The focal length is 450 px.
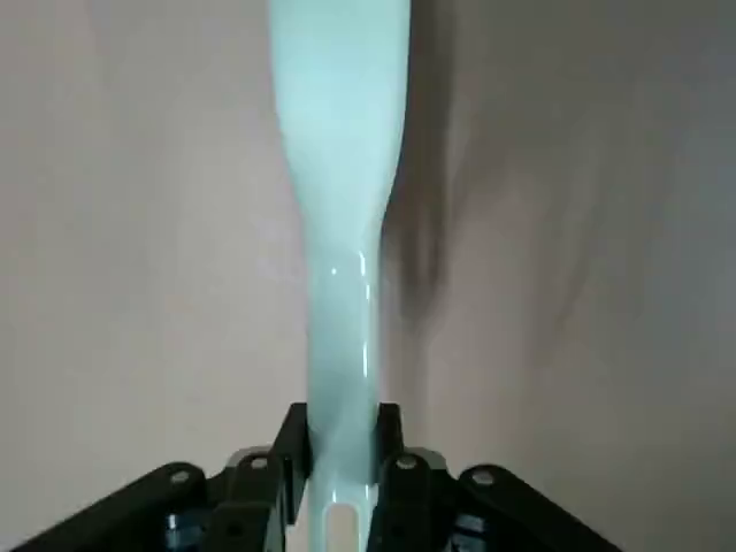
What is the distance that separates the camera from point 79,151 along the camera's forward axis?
0.762 feet

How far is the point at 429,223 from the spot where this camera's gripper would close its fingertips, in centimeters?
11.7

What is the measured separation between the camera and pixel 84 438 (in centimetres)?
31.2

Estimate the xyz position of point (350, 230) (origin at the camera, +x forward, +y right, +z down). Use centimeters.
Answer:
(13.4, -0.6, -1.6)

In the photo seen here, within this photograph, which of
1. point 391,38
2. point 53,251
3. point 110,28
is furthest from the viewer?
point 53,251

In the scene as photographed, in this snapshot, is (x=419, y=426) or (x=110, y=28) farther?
(x=419, y=426)

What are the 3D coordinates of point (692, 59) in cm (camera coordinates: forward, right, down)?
(19.3, 14.1, -9.7)

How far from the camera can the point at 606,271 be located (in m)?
0.23

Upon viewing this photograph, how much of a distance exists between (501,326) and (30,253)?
276mm

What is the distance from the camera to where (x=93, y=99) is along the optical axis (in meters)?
0.22

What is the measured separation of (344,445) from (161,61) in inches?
7.71

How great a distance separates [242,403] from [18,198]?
0.568ft

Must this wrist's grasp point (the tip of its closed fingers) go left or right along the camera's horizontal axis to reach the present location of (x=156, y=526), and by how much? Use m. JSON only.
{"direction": "left", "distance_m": 0.038}

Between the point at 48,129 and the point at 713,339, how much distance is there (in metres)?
0.37

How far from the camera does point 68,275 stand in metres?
0.26

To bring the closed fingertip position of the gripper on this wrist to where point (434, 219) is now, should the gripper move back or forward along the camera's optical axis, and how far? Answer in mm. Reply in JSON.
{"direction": "forward", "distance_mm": 74}

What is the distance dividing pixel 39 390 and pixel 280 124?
28.3cm

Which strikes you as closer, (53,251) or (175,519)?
(175,519)

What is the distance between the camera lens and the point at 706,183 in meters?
0.21

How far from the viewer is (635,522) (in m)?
0.30

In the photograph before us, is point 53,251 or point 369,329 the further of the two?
point 53,251

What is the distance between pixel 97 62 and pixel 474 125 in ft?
0.61

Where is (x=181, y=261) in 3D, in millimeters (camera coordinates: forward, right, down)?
(252, -107, -12)

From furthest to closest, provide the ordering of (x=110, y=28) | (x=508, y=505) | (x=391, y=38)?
(x=110, y=28)
(x=391, y=38)
(x=508, y=505)

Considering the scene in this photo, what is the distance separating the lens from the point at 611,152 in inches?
8.28

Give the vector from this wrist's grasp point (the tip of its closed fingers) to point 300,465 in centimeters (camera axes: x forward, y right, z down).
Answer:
(-2.9, -1.2, 0.2)

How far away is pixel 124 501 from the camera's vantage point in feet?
0.31
